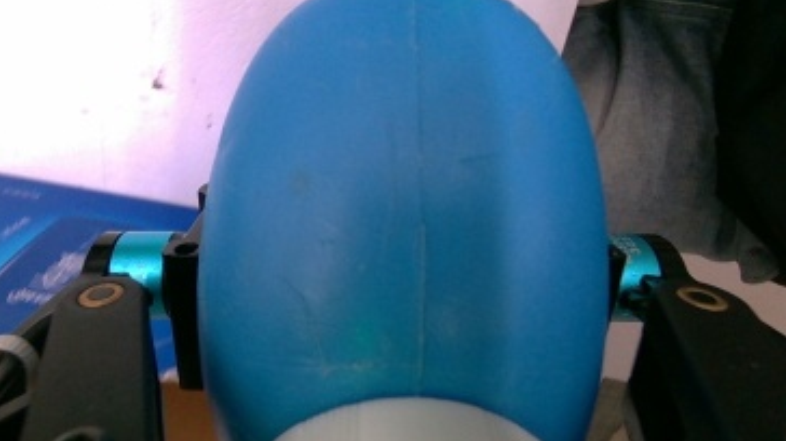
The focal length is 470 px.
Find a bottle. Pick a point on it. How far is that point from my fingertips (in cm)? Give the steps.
Where the fingertips would meet: at (370, 230), depth ≈ 11.4 cm
Bottle: at (402, 189), depth ≈ 6.6 cm
Ahead = object depth − fingertip depth = 6.6 − 11.4 = -4.8 cm
Right of the fingertips ≈ 0.1 cm
Down from the fingertips ≈ -0.9 cm
Total distance = √(ahead² + right² + down²) = √((-4.8)² + 0.1² + (-0.9)²) = 4.9 cm
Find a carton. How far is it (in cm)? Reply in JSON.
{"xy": [3, 254], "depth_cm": 25.4}
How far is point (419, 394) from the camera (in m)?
0.062
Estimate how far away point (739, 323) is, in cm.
7.0
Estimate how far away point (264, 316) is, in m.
0.067
